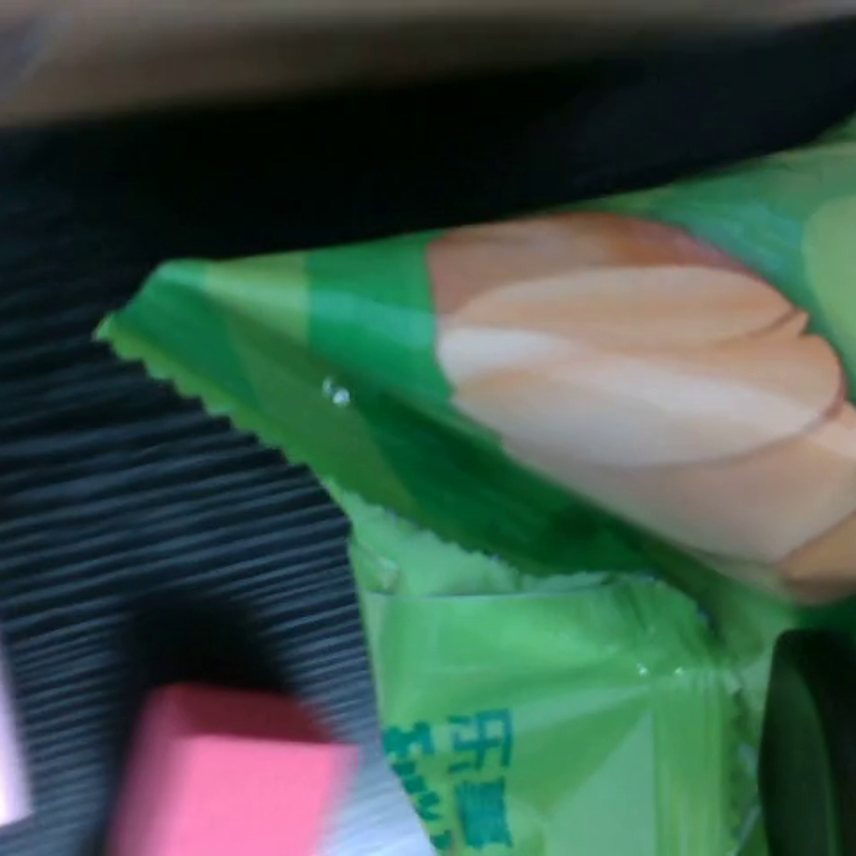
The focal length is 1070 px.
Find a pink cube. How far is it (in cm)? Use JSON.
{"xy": [236, 774], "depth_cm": 22.0}
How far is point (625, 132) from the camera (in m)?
0.284
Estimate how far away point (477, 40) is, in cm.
26.5
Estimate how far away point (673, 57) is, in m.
0.286
